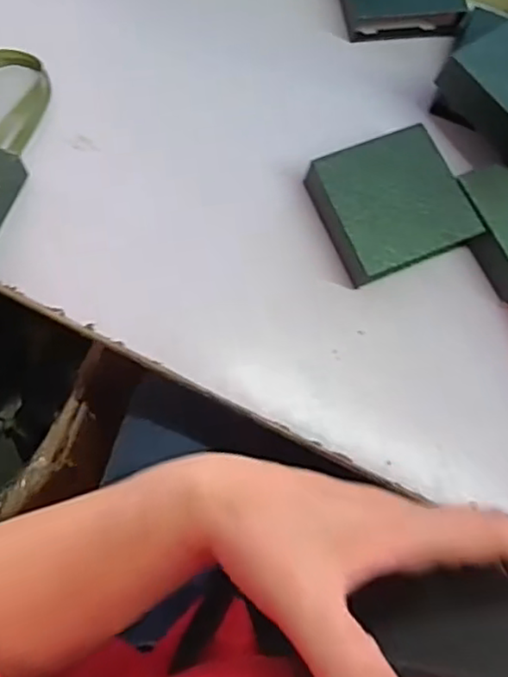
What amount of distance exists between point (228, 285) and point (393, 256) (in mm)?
206

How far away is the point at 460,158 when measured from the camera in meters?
0.464

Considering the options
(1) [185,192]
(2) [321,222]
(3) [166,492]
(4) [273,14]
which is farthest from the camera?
(1) [185,192]

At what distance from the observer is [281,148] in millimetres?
549

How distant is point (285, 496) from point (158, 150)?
37.3 centimetres

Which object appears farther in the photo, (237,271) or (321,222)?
(237,271)

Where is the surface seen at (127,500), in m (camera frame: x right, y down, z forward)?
(-0.061, 0.069, 0.315)

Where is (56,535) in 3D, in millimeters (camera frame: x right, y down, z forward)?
(-96, 87, 325)

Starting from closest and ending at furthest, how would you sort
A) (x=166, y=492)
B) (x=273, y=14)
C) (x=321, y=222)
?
1. (x=166, y=492)
2. (x=321, y=222)
3. (x=273, y=14)

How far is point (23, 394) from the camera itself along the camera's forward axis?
872 mm

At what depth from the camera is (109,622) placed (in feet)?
1.078

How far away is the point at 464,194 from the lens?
41.9 cm

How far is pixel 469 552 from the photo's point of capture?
28.5 centimetres

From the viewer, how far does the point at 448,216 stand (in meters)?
0.414

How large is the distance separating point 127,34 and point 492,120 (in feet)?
1.076

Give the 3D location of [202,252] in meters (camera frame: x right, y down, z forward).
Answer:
(-0.050, -0.088, 0.577)

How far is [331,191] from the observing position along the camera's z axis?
1.352ft

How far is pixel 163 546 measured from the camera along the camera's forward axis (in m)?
0.312

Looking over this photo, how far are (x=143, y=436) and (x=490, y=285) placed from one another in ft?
1.073

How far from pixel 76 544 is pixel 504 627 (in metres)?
0.198

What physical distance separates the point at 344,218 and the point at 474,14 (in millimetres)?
223

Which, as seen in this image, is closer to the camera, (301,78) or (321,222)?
(321,222)

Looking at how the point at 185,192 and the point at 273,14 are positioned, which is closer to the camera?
the point at 273,14
